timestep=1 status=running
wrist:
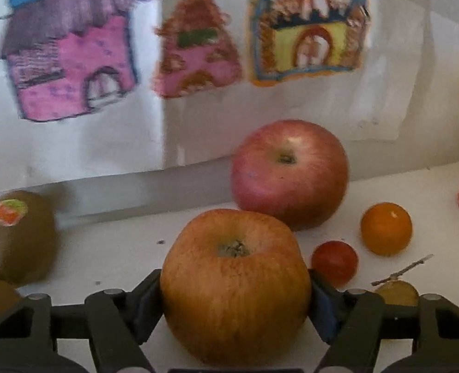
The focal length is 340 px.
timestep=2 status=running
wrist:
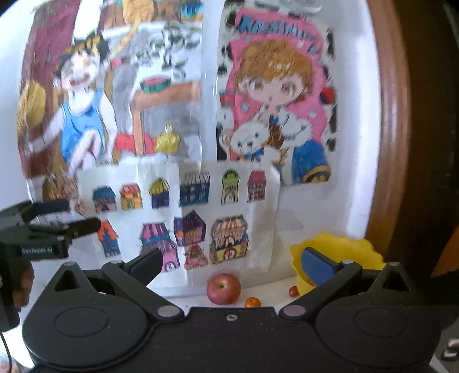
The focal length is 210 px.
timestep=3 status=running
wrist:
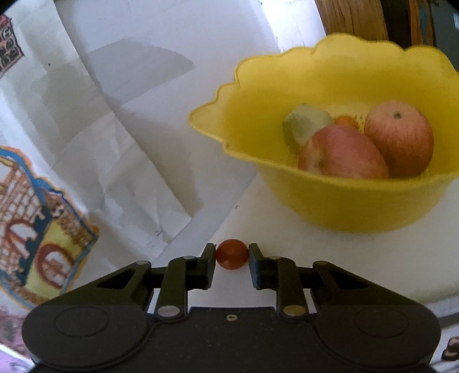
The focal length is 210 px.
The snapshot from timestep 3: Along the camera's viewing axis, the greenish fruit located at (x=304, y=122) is seventeen centimetres out.
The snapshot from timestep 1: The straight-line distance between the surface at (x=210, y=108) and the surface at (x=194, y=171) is four centimetres.
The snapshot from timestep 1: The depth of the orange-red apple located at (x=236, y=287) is ten centimetres.
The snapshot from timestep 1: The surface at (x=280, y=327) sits ten centimetres from the camera.
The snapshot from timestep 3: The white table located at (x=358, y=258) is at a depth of thirteen centimetres.
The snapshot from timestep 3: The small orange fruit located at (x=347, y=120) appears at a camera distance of eighteen centimetres.
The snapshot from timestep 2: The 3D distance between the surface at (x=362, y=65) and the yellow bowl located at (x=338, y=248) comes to forty-four centimetres.
